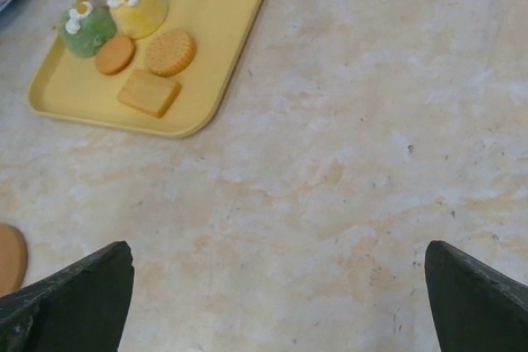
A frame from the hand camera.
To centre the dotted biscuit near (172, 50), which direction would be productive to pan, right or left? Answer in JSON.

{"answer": "left"}

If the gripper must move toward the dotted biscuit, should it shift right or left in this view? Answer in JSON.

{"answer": "left"}

